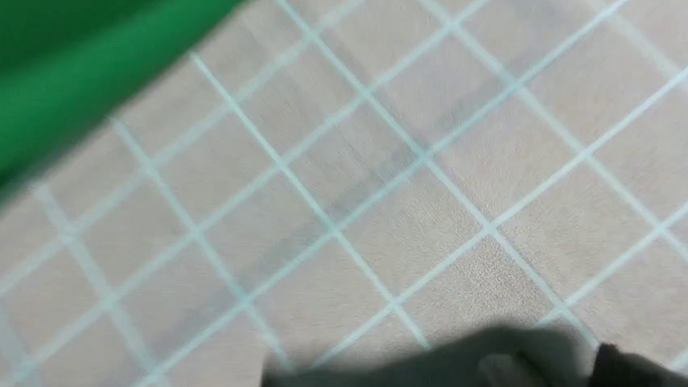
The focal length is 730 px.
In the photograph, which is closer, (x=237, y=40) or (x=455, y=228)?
(x=455, y=228)

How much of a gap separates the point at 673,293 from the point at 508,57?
11.3 cm

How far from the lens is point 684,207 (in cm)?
28.4

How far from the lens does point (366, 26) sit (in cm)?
32.9

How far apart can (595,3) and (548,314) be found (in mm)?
132

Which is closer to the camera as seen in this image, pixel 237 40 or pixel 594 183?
pixel 594 183

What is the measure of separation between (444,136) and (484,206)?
34 millimetres

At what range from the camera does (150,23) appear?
329 mm

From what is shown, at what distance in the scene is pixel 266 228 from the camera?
1.005 ft

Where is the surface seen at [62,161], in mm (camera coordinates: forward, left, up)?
(333, 132, 15)

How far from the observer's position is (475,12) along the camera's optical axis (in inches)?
12.73

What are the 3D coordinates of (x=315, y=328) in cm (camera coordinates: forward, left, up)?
(28.9, 1.1, -5.4)

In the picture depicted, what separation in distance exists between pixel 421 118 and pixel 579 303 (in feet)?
0.319

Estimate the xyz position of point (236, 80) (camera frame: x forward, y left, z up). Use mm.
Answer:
(332, 49, 51)

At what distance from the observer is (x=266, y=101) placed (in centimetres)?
32.6

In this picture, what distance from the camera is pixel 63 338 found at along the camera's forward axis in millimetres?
304

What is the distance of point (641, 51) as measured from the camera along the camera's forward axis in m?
0.306

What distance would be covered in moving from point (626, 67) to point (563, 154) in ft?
0.145

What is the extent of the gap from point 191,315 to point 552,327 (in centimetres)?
14.3

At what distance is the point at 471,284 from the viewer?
0.286 metres
